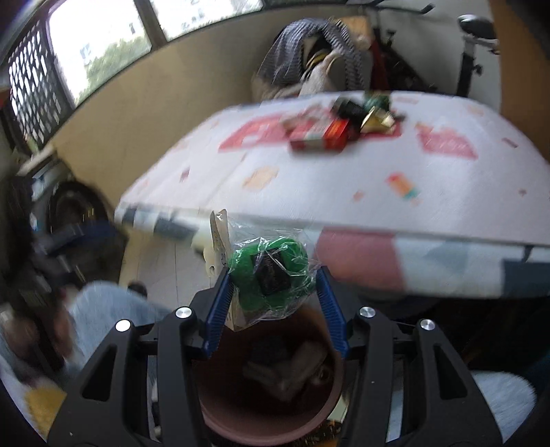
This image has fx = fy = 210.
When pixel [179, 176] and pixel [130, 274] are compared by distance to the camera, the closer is pixel [179, 176].
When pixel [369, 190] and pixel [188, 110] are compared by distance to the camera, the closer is pixel [369, 190].
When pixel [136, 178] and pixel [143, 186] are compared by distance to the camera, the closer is pixel [143, 186].
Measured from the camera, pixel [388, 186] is twenty-one centimetres away.
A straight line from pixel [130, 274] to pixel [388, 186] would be one hundred thirty-eight centimetres long.
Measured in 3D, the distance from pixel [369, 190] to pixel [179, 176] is thirty-eight centimetres.
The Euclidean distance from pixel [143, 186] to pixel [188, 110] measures eighty-two centimetres.
